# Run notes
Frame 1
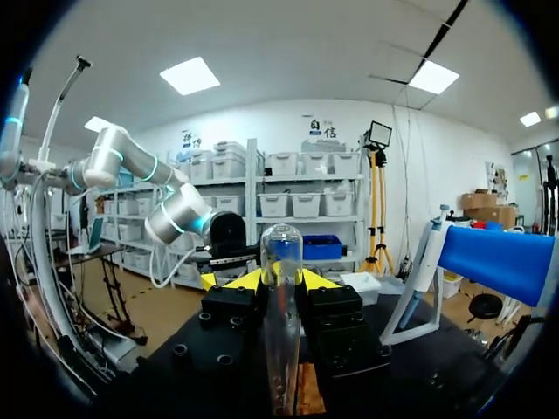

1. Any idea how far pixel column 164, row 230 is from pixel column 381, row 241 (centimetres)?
Estimated: 199 centimetres.
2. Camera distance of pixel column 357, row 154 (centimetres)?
Around 174 centimetres.
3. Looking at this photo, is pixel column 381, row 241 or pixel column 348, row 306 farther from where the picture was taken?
Pixel column 381, row 241 is deeper.
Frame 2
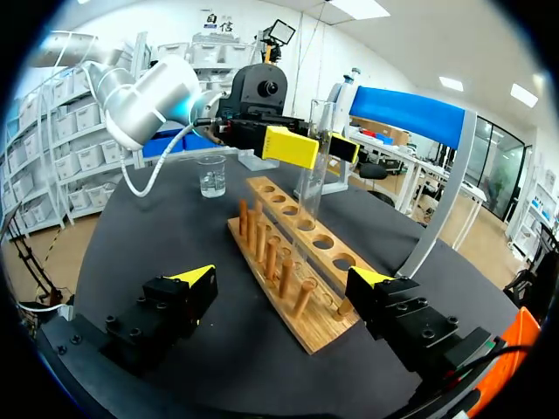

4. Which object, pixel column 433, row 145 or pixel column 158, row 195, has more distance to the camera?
Pixel column 433, row 145 is the more distant one.
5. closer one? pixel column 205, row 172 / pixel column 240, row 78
pixel column 240, row 78
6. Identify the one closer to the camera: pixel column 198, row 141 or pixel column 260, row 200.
That would be pixel column 260, row 200.
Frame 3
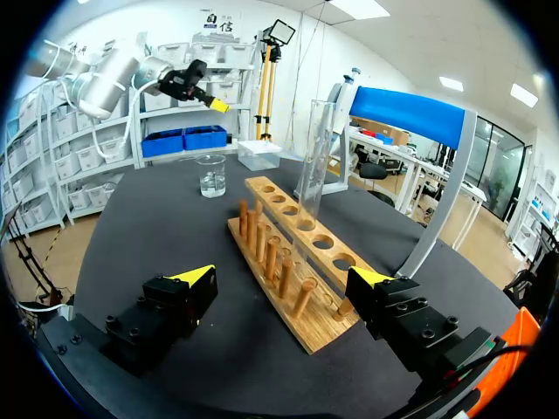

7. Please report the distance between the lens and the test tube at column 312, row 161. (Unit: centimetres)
It's 15 centimetres away.
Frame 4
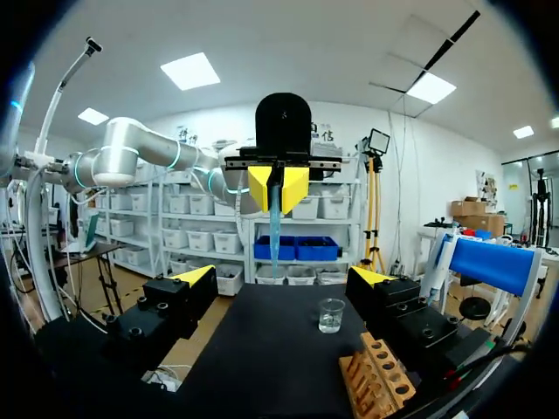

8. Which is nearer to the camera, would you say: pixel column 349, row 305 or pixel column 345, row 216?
Pixel column 349, row 305 sits closer.
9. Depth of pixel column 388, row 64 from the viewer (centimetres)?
Depth: 134 centimetres.
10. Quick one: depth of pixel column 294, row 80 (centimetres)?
Around 194 centimetres.
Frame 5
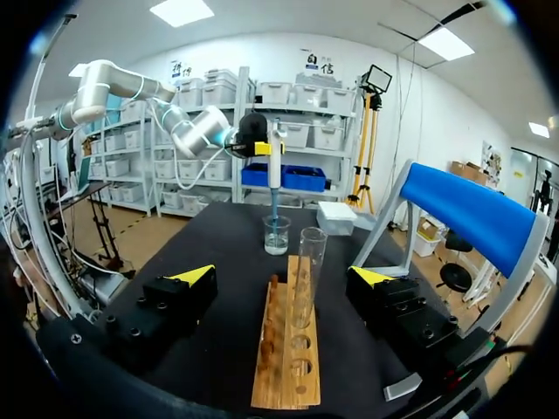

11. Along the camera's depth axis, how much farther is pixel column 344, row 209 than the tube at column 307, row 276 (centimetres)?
About 46 centimetres.
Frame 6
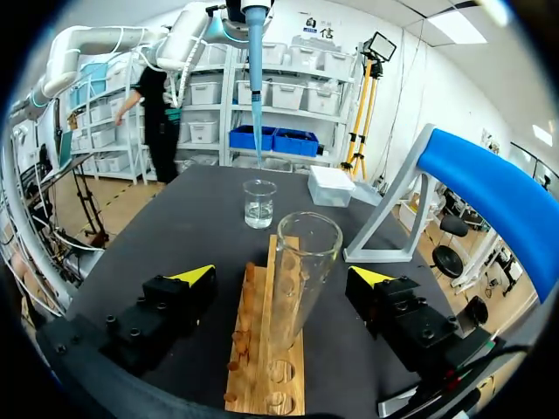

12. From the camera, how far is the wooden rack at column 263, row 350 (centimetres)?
11 centimetres.
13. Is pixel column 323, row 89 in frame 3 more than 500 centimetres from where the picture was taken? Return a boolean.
false
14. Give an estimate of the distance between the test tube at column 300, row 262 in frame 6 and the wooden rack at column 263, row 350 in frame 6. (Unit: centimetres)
Around 11 centimetres.
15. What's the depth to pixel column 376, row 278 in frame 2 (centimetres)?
8 centimetres from the camera.
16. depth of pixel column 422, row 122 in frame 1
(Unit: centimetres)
I'd say 215 centimetres.
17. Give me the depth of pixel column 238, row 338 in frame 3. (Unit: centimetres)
Depth: 15 centimetres.
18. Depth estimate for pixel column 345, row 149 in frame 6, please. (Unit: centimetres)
Approximately 169 centimetres.
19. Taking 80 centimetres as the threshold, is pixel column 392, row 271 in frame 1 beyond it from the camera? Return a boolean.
true
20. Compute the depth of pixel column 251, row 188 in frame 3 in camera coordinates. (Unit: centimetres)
Close to 26 centimetres.
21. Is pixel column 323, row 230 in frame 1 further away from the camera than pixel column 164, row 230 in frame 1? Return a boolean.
true
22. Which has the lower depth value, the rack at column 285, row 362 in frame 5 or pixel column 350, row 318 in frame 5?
The rack at column 285, row 362 in frame 5, it seems.
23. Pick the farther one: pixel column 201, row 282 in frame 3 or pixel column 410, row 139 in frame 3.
Pixel column 410, row 139 in frame 3 is further.
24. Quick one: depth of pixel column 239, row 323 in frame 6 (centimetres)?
Estimated at 18 centimetres.
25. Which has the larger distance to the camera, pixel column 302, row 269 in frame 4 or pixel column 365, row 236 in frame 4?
Farther: pixel column 302, row 269 in frame 4
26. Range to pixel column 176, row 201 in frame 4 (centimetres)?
Its depth is about 198 centimetres.
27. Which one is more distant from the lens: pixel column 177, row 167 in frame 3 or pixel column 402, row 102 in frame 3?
The more distant is pixel column 177, row 167 in frame 3.
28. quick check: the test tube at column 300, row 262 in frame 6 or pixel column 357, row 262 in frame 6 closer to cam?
The test tube at column 300, row 262 in frame 6 is nearer.
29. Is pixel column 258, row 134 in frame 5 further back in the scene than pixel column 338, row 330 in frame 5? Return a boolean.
true
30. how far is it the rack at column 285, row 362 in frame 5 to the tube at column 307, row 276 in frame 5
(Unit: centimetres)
Estimated: 10 centimetres.
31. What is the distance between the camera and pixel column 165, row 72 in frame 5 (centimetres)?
190 centimetres.
